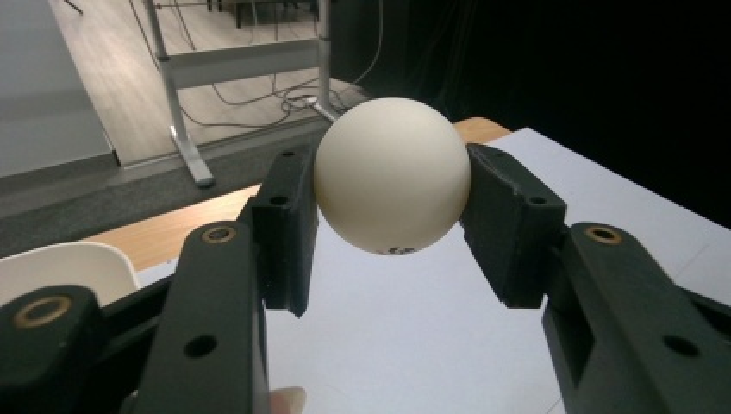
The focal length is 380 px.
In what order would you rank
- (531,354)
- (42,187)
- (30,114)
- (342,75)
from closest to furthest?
(531,354) → (30,114) → (42,187) → (342,75)

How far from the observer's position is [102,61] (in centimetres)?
262.1

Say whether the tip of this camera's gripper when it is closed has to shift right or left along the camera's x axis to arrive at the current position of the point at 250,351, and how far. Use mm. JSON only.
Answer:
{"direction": "left", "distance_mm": 21}

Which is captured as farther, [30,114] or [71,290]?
[30,114]

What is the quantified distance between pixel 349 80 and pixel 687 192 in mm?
1666

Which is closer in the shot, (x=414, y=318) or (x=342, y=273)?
(x=414, y=318)

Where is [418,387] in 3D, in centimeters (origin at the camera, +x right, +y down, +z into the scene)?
(4.1, 14.0, 28.8)

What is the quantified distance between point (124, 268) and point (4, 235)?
1593 millimetres

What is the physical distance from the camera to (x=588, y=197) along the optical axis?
0.516 meters

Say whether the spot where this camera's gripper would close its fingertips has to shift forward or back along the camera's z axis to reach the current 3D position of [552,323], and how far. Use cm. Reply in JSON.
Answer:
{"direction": "back", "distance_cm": 2.8}

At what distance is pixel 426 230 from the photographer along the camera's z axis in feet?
0.341

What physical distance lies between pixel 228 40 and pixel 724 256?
3.391 metres

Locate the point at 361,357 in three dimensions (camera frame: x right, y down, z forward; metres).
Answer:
(-0.003, 0.123, 0.304)

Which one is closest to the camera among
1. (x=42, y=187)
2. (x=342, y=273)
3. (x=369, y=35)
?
(x=342, y=273)

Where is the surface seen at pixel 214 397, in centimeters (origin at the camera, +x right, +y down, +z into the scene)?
(-1.8, 2.3, 4.6)

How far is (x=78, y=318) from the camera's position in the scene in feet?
0.190

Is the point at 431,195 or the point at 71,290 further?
the point at 431,195

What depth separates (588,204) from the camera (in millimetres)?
501

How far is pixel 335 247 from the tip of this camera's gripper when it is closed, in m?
0.300

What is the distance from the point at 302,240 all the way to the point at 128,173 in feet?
6.025

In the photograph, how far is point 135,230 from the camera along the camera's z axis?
424 millimetres

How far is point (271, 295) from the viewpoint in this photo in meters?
0.088

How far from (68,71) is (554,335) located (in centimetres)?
180.1

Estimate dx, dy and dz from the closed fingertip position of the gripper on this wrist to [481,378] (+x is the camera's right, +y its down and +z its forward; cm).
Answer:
(8.9, 14.3, 19.1)

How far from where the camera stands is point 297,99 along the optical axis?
232.6 cm

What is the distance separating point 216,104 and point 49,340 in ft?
7.824

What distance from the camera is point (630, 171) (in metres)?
1.174
